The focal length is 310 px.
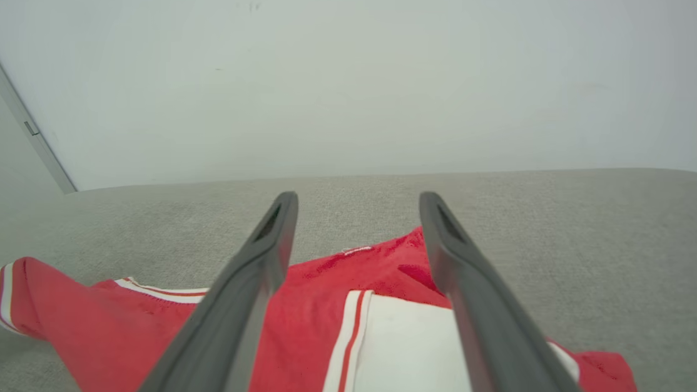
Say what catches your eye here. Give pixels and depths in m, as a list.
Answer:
- pale wall (330, 56): 0.525 m
- garment (312, 299): 0.238 m

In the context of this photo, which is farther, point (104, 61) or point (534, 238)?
point (104, 61)

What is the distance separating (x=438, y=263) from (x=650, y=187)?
397 mm

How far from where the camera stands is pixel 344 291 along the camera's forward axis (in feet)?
0.788

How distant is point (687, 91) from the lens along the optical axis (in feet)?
1.444

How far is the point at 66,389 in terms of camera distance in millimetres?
212

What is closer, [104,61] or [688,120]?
[688,120]

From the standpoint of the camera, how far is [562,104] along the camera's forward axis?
488 mm

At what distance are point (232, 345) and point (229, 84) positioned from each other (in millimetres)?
618

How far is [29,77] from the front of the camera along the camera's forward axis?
0.678 meters

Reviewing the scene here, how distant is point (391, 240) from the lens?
0.948 ft

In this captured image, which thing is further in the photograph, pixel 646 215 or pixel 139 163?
pixel 139 163

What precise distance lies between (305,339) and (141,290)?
0.172 metres

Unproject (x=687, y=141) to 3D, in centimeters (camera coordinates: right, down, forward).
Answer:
(57.3, -9.1, 47.5)

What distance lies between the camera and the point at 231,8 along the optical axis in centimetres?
52.0

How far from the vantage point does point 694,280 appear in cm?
21.3

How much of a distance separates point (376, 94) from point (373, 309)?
414mm

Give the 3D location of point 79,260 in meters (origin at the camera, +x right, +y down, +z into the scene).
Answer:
(-0.303, 0.073, 0.343)
